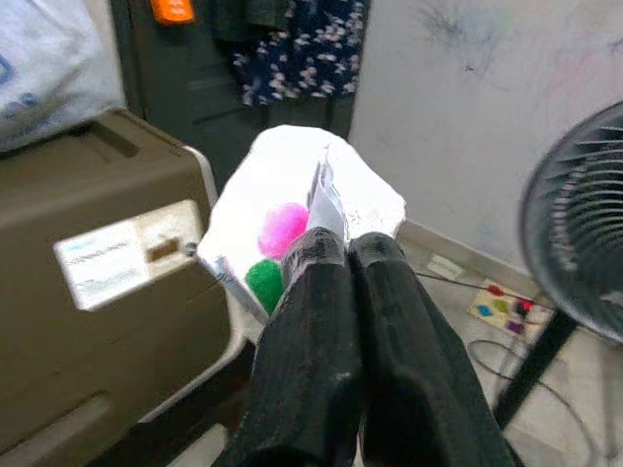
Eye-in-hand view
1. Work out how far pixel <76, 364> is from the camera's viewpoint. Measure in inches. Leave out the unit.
10.9
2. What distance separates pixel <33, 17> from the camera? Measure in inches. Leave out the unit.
12.1
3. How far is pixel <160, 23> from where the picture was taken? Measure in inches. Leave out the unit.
28.9
